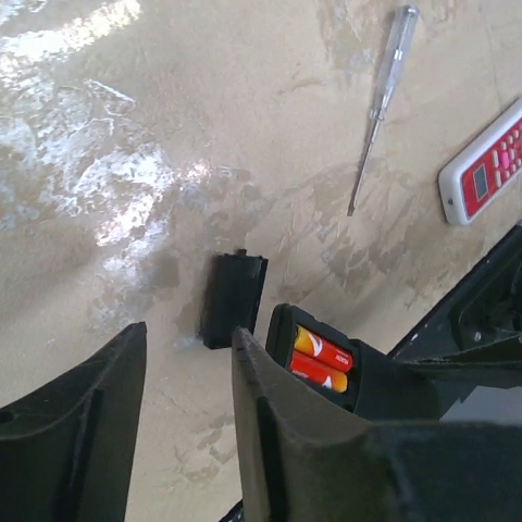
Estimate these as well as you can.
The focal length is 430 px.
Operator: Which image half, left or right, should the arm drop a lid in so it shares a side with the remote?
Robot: right
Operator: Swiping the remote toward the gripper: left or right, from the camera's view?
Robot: left
